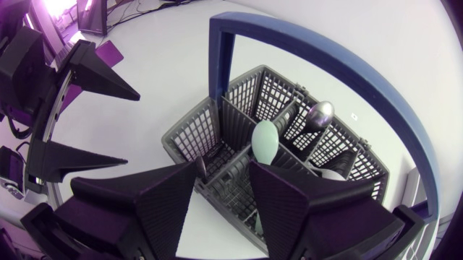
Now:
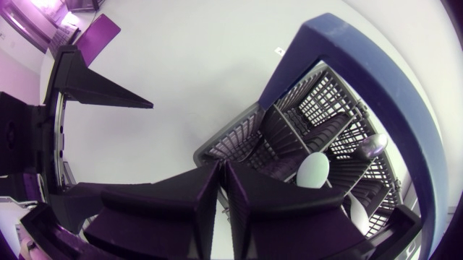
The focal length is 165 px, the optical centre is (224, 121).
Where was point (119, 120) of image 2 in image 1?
[110, 135]
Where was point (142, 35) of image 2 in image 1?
[141, 65]
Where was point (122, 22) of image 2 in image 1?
[126, 52]
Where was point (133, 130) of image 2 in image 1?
[122, 146]
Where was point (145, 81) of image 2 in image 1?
[139, 105]
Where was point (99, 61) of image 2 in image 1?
hidden
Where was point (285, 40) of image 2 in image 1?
hidden
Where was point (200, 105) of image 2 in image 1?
hidden
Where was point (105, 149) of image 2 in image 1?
hidden
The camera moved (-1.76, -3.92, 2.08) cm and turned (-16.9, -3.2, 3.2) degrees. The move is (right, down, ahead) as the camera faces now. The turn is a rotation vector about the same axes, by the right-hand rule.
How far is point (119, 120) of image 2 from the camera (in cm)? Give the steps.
Same point in image 1: (110, 135)
Lens distortion: too large to triangulate
Estimated depth ≈ 26.4 cm
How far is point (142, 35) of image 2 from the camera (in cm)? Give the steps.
Same point in image 1: (141, 65)
Lens distortion: too large to triangulate
Estimated depth ≈ 31.5 cm
